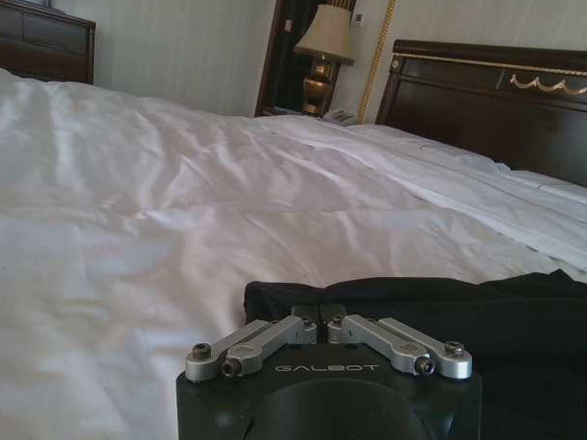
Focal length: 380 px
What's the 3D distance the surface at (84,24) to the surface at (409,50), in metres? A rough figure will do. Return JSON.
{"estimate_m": 2.1}
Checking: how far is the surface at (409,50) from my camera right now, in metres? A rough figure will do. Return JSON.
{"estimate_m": 2.3}
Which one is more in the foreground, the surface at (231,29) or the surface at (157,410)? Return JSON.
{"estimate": "surface at (157,410)"}
